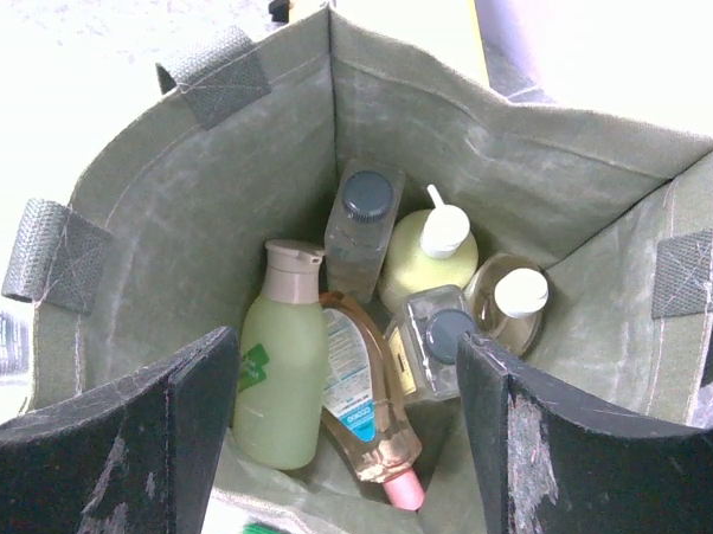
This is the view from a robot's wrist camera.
In which lateral direction, left or right, does the orange-pink bottle seen at x=374, y=419 sit relative to the gripper? Answer in a sentence. Answer: Relative to the gripper, the orange-pink bottle seen at x=374, y=419 is on the right.
How far off is the amber bottle seen at x=512, y=302 from whoever took this picture (mm)? Roughly is fine. Answer in a sentence. Answer: The amber bottle seen at x=512, y=302 is at a depth of 309 mm.
Given the gripper's current pointing direction, how far ahead of the fingertips is the orange-pink bottle seen at x=374, y=419 (mm)? Roughly is fine. Answer in a sentence. Answer: To be level with the orange-pink bottle seen at x=374, y=419, the gripper must still advance 81 mm.
The amber bottle seen at x=512, y=302 sits on which side of the fingers, left or right? Answer in a sentence. Answer: Relative to my fingers, the amber bottle seen at x=512, y=302 is on my right.
Give the distance from the end effector fingertips to the yellow-green pump bottle seen at x=429, y=261. [mm] Roughly is fine. Reply in plain English. Answer: Straight-line range from the fingertips to the yellow-green pump bottle seen at x=429, y=261: 223 mm.
Right or left: which way to slide the gripper toward the pale-green bottle seen at x=278, y=373? Answer in a sentence. Answer: With the gripper as reference, the pale-green bottle seen at x=278, y=373 sits to the left.
